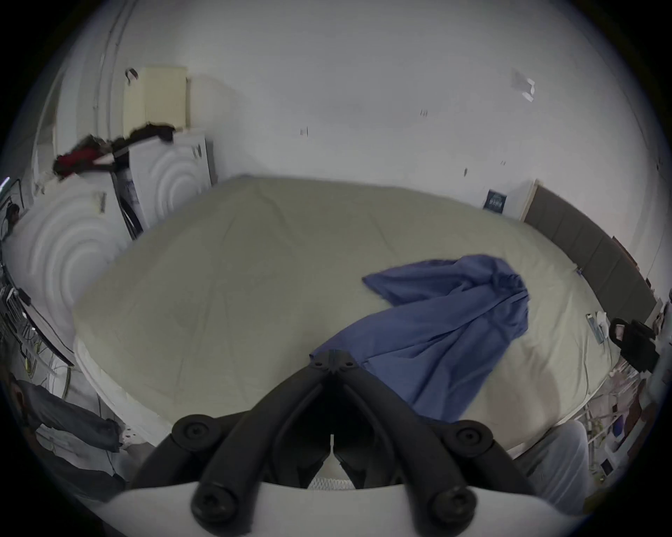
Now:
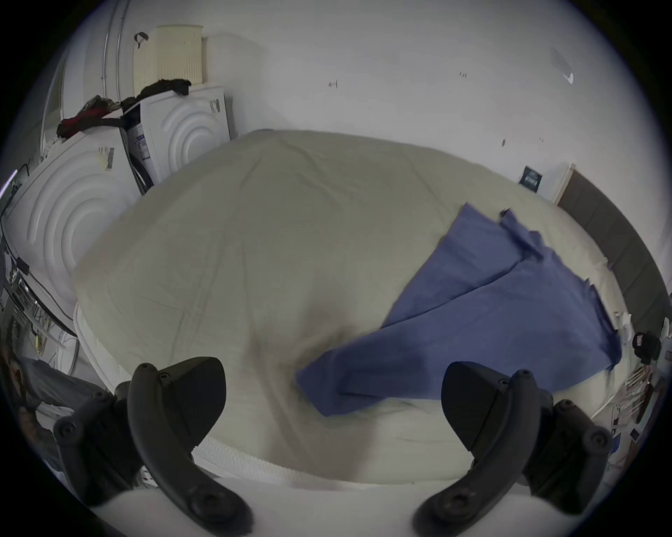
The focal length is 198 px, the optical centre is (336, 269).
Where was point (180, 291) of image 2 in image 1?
[178, 334]
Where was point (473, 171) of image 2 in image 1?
[434, 205]
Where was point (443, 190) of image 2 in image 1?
[400, 231]
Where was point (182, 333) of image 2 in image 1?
[184, 367]
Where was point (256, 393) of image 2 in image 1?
hidden
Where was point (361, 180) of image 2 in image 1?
[325, 231]
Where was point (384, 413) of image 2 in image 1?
hidden
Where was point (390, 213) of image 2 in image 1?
[348, 262]
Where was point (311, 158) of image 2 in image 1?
[283, 210]
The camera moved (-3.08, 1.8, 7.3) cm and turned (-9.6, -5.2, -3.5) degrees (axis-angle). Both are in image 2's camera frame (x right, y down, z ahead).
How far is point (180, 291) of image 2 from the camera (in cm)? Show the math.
In image 1: (178, 334)
Lens distortion: too large to triangulate
Estimated depth ≈ 21.8 cm
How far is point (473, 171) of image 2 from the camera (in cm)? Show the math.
In image 1: (434, 205)
Lens distortion: too large to triangulate
Estimated depth ≈ 63.7 cm
